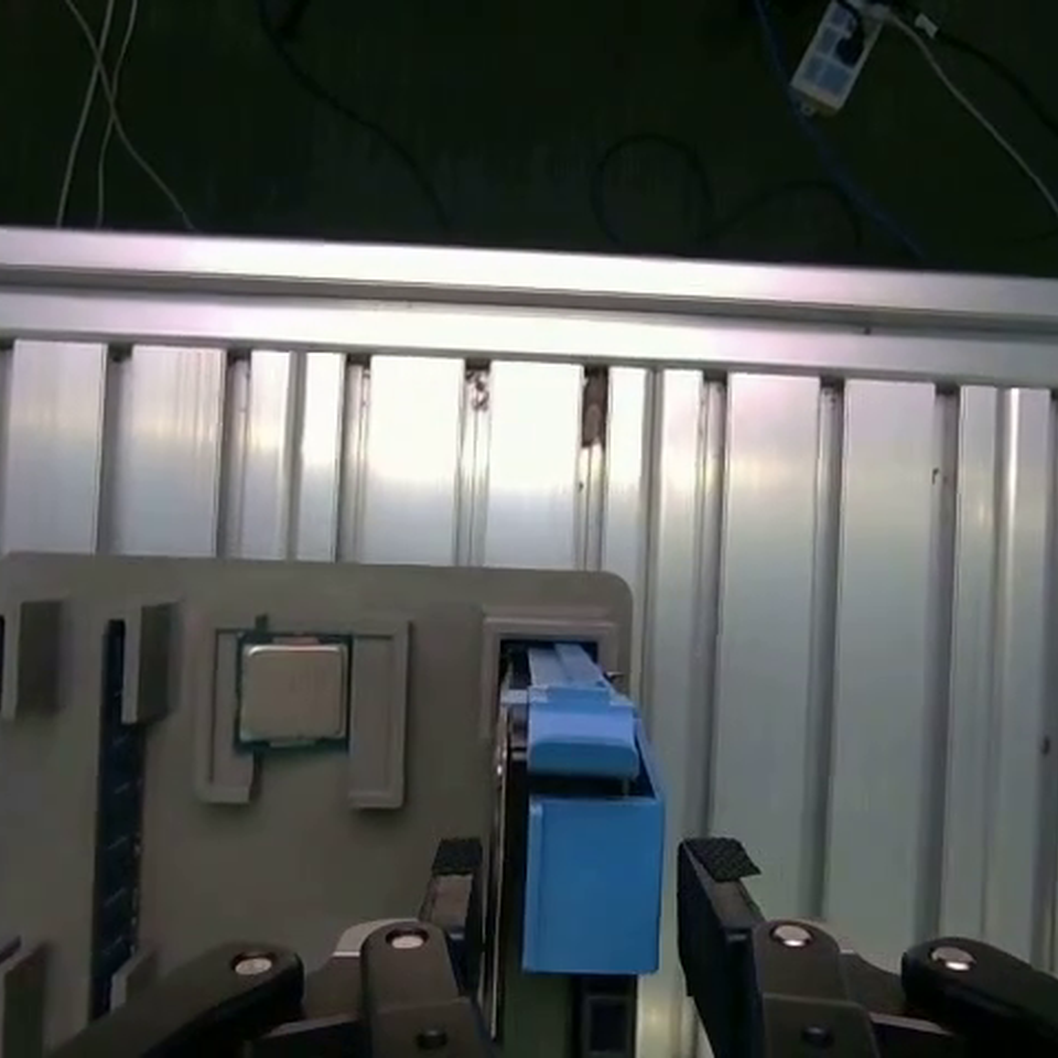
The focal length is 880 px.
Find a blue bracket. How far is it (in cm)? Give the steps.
Position in the image: (591, 838)
Edge pixels: (529, 808), (661, 809)
Size in pixels = √((661 - 529)² + (809 - 808)²) = 132 px
Actual size ≈ 2.0 cm
Distance = focal length · actual size / size in pixels = 880 · 2.0 / 132 = 13.3 cm
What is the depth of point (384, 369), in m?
0.294
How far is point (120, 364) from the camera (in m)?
0.296
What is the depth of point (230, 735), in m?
0.274
